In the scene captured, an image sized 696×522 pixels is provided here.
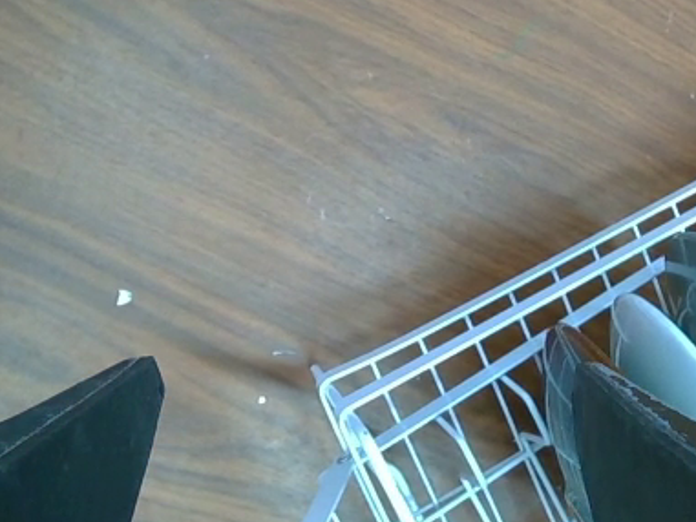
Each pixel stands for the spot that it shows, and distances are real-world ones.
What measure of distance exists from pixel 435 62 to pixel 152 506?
0.914ft

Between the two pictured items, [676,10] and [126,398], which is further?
[676,10]

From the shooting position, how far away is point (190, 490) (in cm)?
37.6

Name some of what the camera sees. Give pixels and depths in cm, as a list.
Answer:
- table (174, 35): 36.5 cm

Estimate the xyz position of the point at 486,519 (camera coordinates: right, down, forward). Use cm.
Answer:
(8.0, 14.8, 40.2)

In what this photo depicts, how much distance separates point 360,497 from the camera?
1.286 feet

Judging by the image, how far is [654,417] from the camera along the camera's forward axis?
0.346 ft

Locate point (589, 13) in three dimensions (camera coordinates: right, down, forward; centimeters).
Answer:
(14.0, -14.4, 40.3)

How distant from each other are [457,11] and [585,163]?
0.114 m

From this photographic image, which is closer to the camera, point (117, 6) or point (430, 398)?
point (117, 6)

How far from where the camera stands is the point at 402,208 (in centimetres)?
38.9

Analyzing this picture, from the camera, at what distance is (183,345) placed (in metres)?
0.372

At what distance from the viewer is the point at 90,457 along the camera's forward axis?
11.8 cm

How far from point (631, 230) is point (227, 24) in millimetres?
255

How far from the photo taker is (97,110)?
36.0 cm

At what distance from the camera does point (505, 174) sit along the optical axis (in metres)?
0.399

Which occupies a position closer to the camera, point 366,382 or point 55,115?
point 55,115

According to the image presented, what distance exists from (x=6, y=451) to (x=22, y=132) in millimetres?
294
